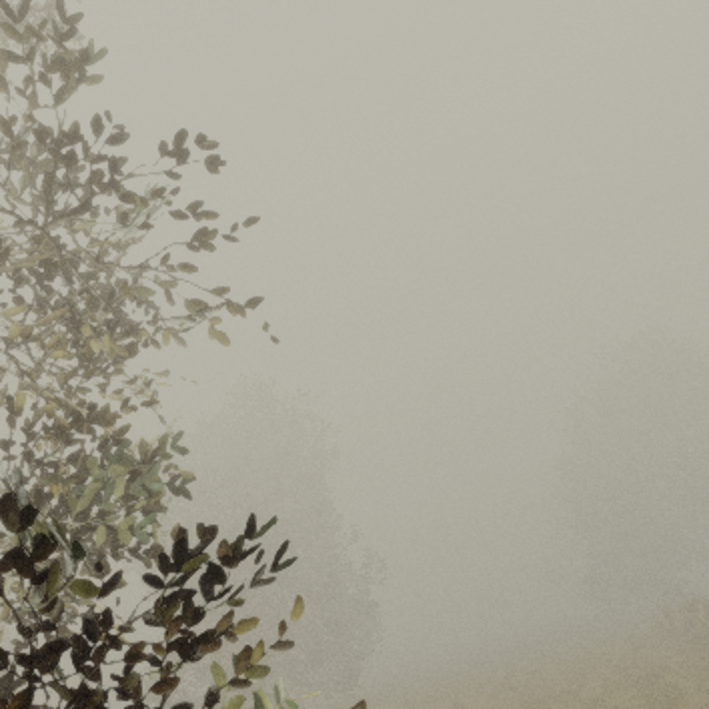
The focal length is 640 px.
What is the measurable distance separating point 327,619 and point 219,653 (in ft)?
29.8

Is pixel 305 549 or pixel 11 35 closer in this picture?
pixel 11 35

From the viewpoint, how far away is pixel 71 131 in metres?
4.38

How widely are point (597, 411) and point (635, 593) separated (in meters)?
12.4

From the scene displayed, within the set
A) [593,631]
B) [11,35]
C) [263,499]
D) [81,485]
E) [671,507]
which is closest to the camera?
[11,35]

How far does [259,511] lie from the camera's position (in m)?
30.7

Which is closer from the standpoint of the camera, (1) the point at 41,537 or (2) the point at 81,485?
(1) the point at 41,537

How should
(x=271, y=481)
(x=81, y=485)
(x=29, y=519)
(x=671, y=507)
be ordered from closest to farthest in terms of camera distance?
(x=29, y=519)
(x=81, y=485)
(x=271, y=481)
(x=671, y=507)

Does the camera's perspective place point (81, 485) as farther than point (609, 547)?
No

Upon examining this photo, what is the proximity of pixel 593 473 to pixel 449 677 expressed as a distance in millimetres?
20876

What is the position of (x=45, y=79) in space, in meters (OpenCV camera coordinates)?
(-2.21, -1.95, 4.40)

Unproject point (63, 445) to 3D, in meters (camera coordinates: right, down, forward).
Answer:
(-2.23, 0.69, 4.72)

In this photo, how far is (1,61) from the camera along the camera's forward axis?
13.7 feet
